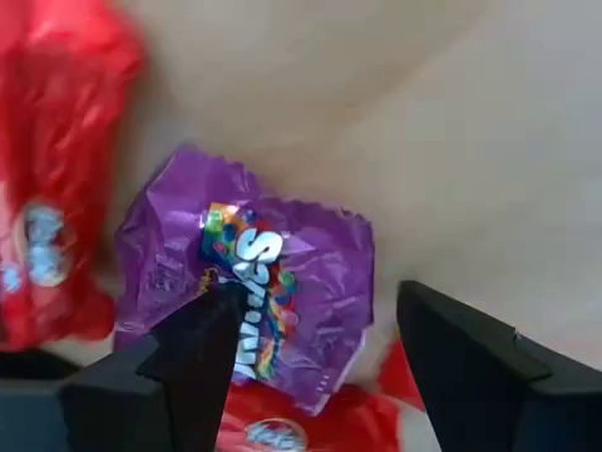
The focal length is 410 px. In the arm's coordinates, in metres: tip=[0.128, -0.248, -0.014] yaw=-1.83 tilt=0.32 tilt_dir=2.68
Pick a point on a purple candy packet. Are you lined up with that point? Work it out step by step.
Purple candy packet: at (253, 295)
Spot straight below the gripper: (325, 300)
Offset right in the image ≈ -0.018 m
Offset up in the image ≈ 0.009 m
Image right, in the arm's axes = (cos(yaw), sin(yaw)) = (cos(-1.83), sin(-1.83)) = (-0.256, -0.967)
Image up, in the arm's axes = (-sin(yaw), cos(yaw)) = (0.967, -0.256)
Move = offset right · image right + offset up · image up = -0.018 · (-0.256, -0.967) + 0.009 · (0.967, -0.256) = (0.013, 0.015) m
Target = tip + move = (0.128, -0.248) + (0.013, 0.015) = (0.141, -0.233) m
Distance to move = √(0.013² + 0.015²) = 0.01985 m
Lined up (within 0.02 m)? 0.01985 < 0.02, so yes
